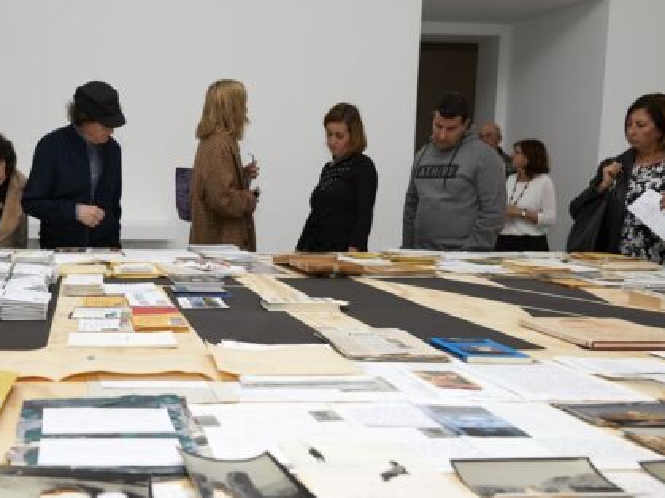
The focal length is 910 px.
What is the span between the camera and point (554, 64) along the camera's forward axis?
22.7 ft

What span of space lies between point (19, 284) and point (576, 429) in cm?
152

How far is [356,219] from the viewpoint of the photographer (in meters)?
4.20

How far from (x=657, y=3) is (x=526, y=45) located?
1141 mm

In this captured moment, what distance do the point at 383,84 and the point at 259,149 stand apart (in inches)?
36.2

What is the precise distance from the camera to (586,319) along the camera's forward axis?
2151mm

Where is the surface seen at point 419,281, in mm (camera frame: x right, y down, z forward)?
(270, 104, 2876)

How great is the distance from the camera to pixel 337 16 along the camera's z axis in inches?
235

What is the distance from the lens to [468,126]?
4405 mm

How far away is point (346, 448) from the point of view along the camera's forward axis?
1138 mm

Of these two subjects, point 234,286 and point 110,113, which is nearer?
point 234,286

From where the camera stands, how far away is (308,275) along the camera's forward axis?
2.92 metres

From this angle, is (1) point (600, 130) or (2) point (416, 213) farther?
(1) point (600, 130)

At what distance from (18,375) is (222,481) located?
575mm

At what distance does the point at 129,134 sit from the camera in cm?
571

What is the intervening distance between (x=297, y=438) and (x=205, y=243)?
303cm

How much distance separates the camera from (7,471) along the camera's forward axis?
934 mm

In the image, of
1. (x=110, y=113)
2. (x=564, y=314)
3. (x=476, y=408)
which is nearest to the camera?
(x=476, y=408)

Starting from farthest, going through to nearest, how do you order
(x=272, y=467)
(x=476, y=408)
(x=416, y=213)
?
(x=416, y=213)
(x=476, y=408)
(x=272, y=467)

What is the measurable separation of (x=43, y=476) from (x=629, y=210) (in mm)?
3261

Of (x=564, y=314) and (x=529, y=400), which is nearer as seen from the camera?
(x=529, y=400)

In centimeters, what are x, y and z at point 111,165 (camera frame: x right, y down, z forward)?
(-94, -35, 384)

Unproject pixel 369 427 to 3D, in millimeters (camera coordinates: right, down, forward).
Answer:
(49, 244, 1236)
